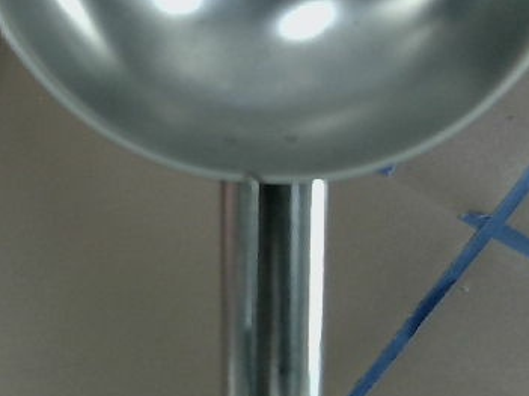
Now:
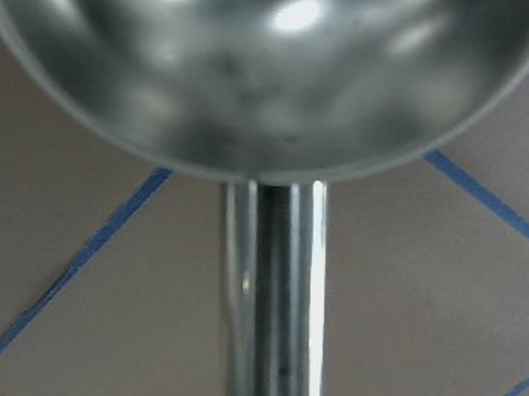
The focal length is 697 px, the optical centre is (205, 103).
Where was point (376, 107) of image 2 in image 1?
moved
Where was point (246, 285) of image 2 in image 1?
moved
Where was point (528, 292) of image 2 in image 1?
out of view
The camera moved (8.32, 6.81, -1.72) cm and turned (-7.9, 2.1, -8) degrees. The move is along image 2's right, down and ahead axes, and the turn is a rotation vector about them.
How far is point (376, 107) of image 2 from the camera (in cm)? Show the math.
Same point in image 1: it moved, so can't triangulate
Depth by eye ≈ 12.9 cm
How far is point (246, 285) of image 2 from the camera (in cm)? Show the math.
Same point in image 1: it moved, so can't triangulate
Depth by eye ≈ 11.4 cm
